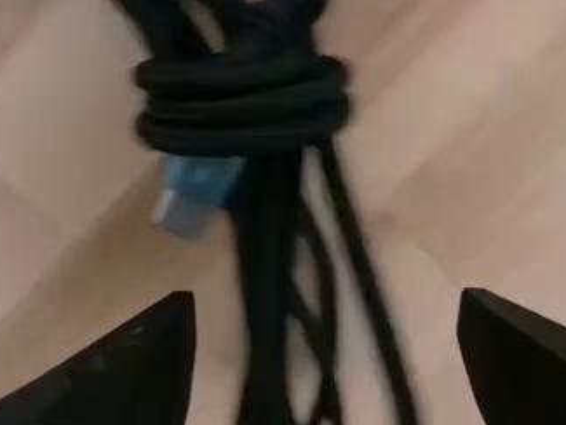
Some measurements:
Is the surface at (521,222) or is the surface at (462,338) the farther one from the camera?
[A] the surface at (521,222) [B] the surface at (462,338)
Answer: A
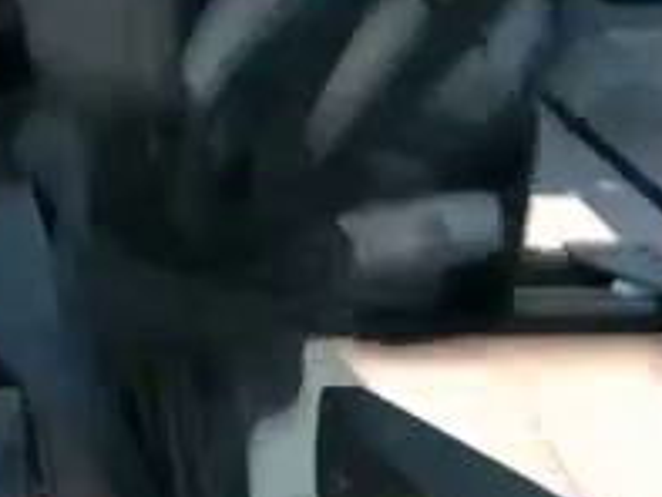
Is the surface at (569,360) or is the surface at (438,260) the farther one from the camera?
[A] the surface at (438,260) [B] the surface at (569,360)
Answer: B
